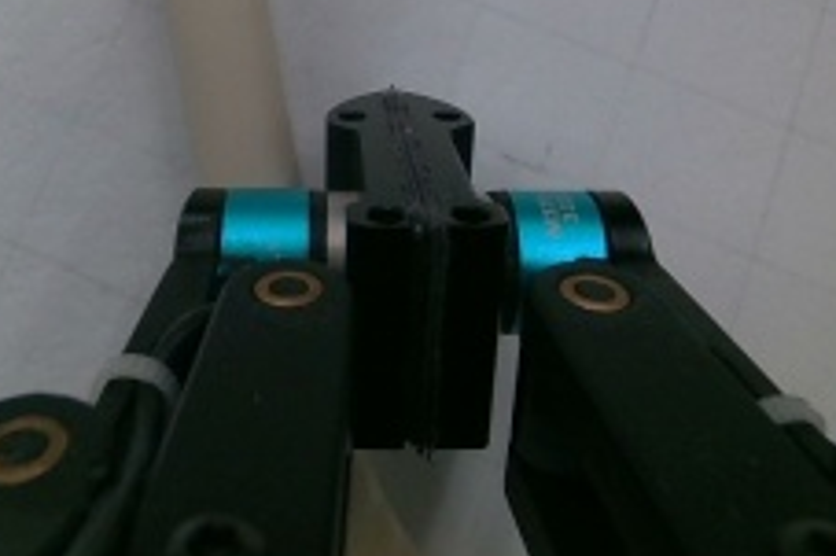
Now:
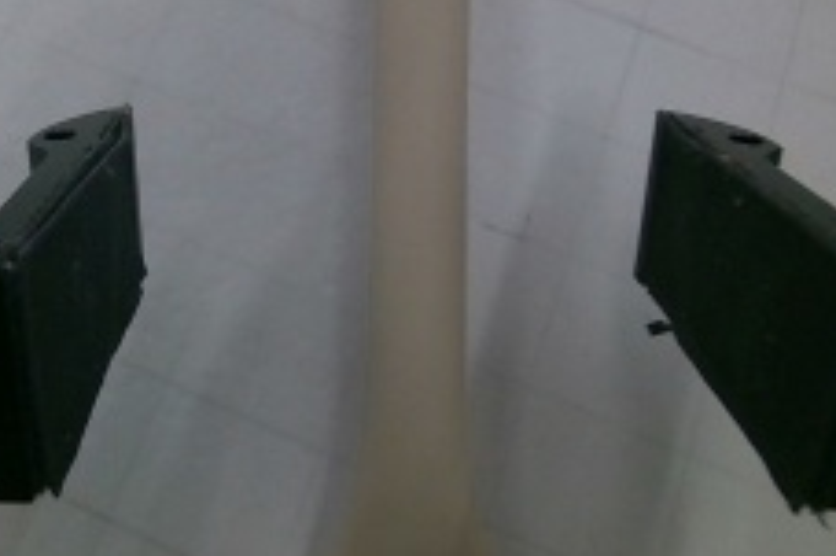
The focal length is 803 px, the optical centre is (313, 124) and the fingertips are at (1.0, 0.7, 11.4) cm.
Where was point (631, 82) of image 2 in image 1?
[661, 7]
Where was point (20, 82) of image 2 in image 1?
[12, 2]
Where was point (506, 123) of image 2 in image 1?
[527, 49]
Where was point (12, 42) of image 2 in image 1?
out of view
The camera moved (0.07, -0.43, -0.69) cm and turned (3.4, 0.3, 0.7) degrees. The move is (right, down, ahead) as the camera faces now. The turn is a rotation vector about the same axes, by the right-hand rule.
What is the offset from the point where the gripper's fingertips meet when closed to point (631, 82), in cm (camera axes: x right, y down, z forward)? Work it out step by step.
Match in image 1: (661, 7)
Lens distortion: small
Corrected for the turn = (661, 7) rotated by (-3.4, -0.3, -0.7) degrees = (652, 51)
Shift in y = 51 − 82 = -31 px
Pixels from centre = 51 − 124 = -73 px
Depth = (focal length × move down − pixels from centre × move ahead) ÷ shift = (803 × (-0.43) − (-73) × (-0.69)) ÷ (-31) = (-345.29 − 50.37) ÷ (-31) = -395.66 ÷ (-31) = 12.8 cm
Right of the camera = (x − centre x) × depth ÷ focal length = (631 − 313) × 12.8 ÷ 803 = 5.1 cm
Down from the camera = (y − centre y) × depth ÷ focal length = (82 − 124) × 12.8 ÷ 803 = -0.7 cm
Offset = (right, down, depth) − fingertips = (5.1, -0.7, 12.8) − (1.0, 0.7, 11.4) = (4.1, -1.4, 1.4) cm
Between the fingers? no
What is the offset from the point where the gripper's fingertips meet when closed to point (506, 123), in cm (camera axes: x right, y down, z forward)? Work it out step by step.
Match in image 1: (527, 49)
Lens distortion: small
Corrected for the turn = (527, 49) rotated by (-3.4, -0.3, -0.7) degrees = (521, 94)
Shift in y = 94 − 123 = -29 px
Pixels from centre = 94 − 124 = -30 px
Depth = (focal length × move down − pixels from centre × move ahead) ÷ shift = (803 × (-0.43) − (-30) × (-0.69)) ÷ (-29) = (-345.29 − 20.7) ÷ (-29) = -365.99 ÷ (-29) = 12.6 cm
Right of the camera = (x − centre x) × depth ÷ focal length = (506 − 313) × 12.6 ÷ 803 = 3.0 cm
Down from the camera = (y − centre y) × depth ÷ focal length = (123 − 124) × 12.6 ÷ 803 = 0.0 cm
Offset = (right, down, depth) − fingertips = (3.0, 0.0, 12.6) − (1.0, 0.7, 11.4) = (2.0, -0.7, 1.2) cm
Between the fingers? maybe
